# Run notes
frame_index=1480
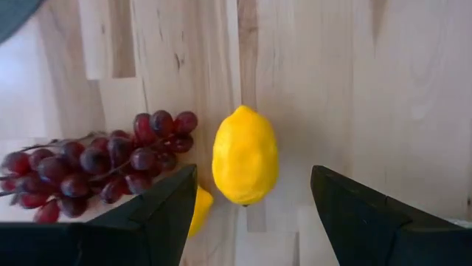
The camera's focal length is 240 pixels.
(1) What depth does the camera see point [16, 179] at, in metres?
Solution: Roughly 0.179 meters.
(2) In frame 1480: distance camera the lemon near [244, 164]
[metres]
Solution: Roughly 0.151 meters.
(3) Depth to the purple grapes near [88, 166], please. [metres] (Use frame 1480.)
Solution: Roughly 0.167 meters.
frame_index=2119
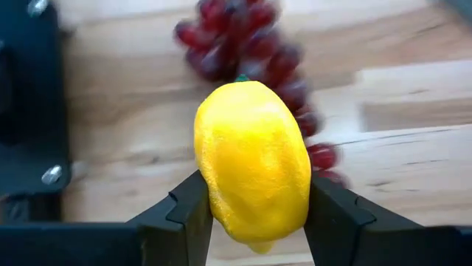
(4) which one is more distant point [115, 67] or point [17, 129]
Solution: Point [115, 67].
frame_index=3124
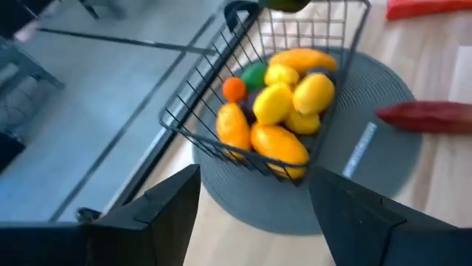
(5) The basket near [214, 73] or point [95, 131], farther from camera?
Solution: Point [95, 131].
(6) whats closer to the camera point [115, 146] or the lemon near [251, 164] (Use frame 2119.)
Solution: The lemon near [251, 164].
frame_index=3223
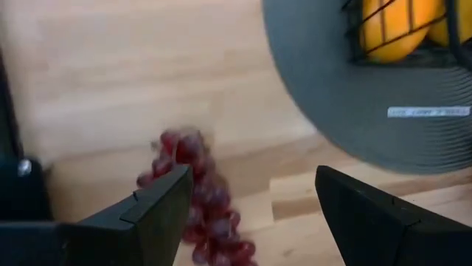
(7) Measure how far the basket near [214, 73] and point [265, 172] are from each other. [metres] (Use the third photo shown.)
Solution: Roughly 0.264 meters.
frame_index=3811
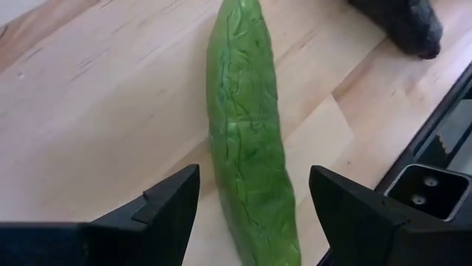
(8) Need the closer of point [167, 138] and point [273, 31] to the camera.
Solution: Point [167, 138].
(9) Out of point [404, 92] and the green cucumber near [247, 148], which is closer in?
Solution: The green cucumber near [247, 148].
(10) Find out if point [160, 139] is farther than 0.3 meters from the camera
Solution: No.
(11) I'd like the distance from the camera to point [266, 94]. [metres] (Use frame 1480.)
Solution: Roughly 0.192 meters.
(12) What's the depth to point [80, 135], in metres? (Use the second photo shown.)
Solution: Roughly 0.176 meters.
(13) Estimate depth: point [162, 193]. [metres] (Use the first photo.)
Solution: Roughly 0.074 meters.
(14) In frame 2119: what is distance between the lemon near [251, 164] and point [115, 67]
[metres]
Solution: Roughly 0.145 meters.
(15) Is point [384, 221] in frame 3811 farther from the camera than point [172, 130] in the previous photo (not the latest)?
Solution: No.
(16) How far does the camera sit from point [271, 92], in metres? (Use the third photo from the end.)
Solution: Roughly 0.351 meters.
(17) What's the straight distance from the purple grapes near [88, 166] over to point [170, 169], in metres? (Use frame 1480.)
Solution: Roughly 0.057 meters.
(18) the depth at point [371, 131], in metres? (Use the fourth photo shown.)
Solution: Roughly 0.248 meters.
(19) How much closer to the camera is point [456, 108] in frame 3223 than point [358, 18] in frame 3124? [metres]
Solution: 0.231 meters.
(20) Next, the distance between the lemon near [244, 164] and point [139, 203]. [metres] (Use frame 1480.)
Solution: Roughly 0.090 meters.
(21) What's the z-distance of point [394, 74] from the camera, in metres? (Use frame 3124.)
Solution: Roughly 0.390 meters.
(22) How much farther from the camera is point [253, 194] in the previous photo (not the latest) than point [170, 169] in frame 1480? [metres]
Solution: 0.053 meters.
